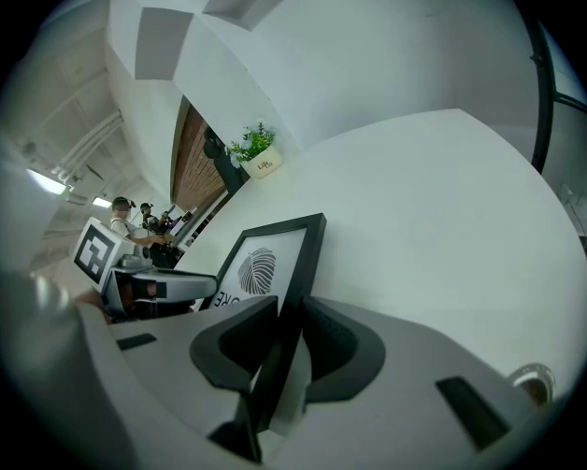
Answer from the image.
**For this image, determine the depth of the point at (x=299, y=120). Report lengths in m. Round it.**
0.41 metres.

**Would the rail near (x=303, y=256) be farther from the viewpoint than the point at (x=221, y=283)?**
No.

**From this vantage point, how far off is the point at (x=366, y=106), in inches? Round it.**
11 inches.

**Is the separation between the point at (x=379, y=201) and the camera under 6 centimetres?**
No.

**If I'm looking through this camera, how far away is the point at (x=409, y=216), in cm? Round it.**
11 centimetres.

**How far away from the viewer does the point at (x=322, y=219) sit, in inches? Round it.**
6 inches.

